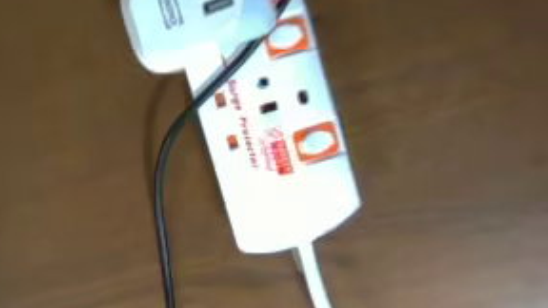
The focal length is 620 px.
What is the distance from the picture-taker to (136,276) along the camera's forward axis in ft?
1.167

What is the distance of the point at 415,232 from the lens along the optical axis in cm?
34.4

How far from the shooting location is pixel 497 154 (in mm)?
338

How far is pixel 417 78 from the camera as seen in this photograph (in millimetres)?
336

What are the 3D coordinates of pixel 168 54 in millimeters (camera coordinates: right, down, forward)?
(-50, -47, 287)

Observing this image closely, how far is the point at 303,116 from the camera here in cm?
31.6

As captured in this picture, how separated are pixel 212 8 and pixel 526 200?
0.186 meters

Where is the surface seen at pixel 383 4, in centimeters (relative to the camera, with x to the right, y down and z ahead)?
(5.3, -7.6, 33.4)

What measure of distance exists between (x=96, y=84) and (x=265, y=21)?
115 mm

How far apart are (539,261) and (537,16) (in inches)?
4.79

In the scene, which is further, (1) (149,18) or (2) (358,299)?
(2) (358,299)

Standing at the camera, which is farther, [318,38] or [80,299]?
[80,299]

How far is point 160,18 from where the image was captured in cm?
28.2

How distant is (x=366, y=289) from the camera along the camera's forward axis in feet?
1.142

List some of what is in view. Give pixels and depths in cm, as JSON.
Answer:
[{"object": "white adapter", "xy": [174, 18], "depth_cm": 28.2}, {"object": "socket", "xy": [259, 84], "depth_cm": 31.3}]

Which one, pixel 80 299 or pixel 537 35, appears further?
pixel 80 299

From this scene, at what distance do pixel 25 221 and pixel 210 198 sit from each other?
116 millimetres

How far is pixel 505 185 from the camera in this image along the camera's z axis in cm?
33.9
